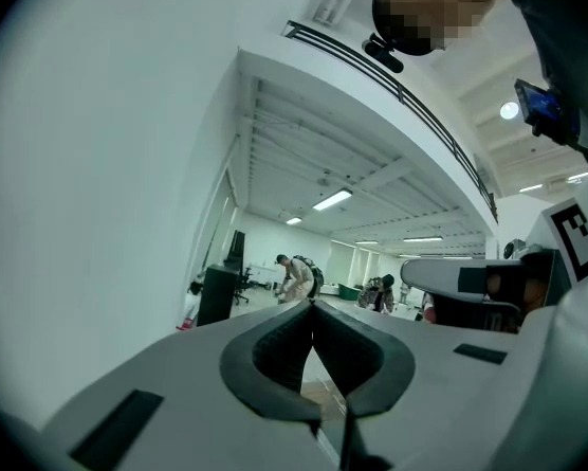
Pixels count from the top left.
- depth of the surface at (189, 254)
(in m)
- 1.59 metres.
- Using depth, how far is the surface at (189, 254) from the surface at (415, 186), in m?
- 3.22 metres.
- What's the extra depth of the surface at (215, 278) beyond the surface at (176, 115), in m?
- 1.34 metres.
- The surface at (161, 200) is it farther from camera than the surface at (415, 186)?
- No.
- Find the distance between the surface at (176, 115) and the surface at (161, 200). (in m)
- 0.47 metres.
- Depth estimate for the surface at (279, 157), please. (in m)
- 2.38 metres.
- Estimate the camera's range to the surface at (337, 183). (in m)
- 2.69 metres.
